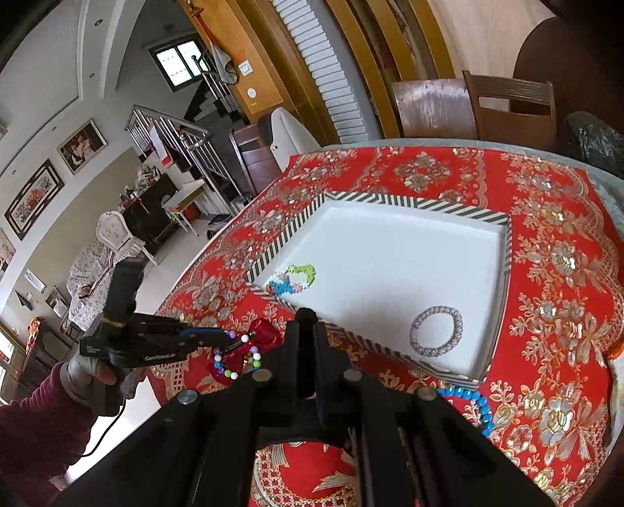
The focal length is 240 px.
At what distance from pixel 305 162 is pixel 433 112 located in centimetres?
62.8

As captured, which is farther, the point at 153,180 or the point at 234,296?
the point at 153,180

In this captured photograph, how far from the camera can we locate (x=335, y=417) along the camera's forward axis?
6.4 cm

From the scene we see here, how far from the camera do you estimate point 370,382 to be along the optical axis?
0.075 m

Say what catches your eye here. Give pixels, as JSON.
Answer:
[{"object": "blue bead bracelet", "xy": [481, 403]}, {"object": "silver ring-shaped bracelet", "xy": [436, 331]}]

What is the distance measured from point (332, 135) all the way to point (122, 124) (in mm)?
4148

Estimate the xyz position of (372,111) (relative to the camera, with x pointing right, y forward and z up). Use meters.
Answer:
(0.398, 1.084, 0.868)

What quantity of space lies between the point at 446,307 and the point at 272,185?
592mm

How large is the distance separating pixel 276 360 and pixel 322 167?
62.6cm

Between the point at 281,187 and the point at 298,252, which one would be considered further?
the point at 281,187

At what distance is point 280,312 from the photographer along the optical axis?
1.088ft

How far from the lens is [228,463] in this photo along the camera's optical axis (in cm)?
4.1

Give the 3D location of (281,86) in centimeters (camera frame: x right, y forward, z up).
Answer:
(-10.5, 99.2, 95.2)

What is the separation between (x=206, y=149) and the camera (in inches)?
80.93

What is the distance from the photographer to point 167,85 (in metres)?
3.092

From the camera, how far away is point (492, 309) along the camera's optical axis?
19.7 cm

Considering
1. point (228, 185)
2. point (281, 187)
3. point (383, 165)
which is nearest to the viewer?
point (383, 165)

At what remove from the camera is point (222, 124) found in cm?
308.8
